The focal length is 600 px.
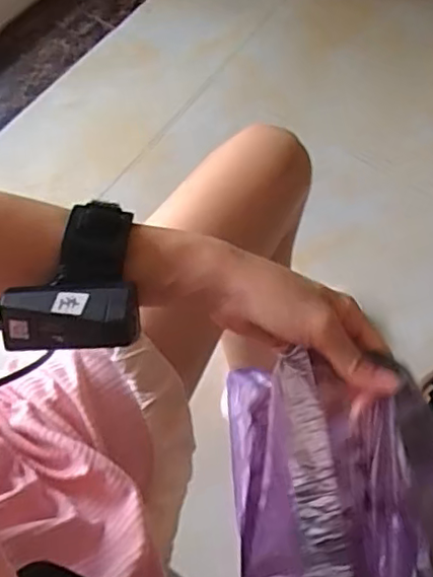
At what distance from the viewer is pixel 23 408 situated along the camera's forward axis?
1.544 feet

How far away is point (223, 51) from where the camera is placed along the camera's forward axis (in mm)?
1048

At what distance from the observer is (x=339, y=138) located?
1.03 meters

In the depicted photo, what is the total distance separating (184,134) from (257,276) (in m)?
0.77

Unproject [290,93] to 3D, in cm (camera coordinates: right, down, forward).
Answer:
(13.4, -35.6, 104.3)

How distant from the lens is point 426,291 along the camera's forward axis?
3.171ft

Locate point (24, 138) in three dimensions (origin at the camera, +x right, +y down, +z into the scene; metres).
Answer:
(-0.338, -0.271, 1.087)

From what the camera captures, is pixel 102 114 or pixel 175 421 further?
pixel 102 114

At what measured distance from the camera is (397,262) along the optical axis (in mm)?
962

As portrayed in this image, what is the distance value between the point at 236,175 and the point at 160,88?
623mm

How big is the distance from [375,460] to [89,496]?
20.6 centimetres

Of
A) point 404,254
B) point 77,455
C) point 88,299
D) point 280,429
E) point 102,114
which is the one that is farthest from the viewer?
point 102,114

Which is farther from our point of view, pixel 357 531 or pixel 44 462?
pixel 44 462

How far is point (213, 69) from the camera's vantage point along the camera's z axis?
3.433 ft

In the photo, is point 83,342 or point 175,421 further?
point 175,421

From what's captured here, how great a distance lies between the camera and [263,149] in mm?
505

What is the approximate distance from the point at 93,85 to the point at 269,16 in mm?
349

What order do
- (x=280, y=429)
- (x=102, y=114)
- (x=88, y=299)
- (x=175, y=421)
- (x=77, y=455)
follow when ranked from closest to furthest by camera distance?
1. (x=88, y=299)
2. (x=280, y=429)
3. (x=77, y=455)
4. (x=175, y=421)
5. (x=102, y=114)

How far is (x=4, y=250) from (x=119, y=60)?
32.69 inches

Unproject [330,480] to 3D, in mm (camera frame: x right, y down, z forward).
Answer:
(67, 109, 361)

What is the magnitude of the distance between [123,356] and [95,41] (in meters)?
0.83

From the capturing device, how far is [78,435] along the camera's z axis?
0.46 m

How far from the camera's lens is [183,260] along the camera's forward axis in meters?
0.35
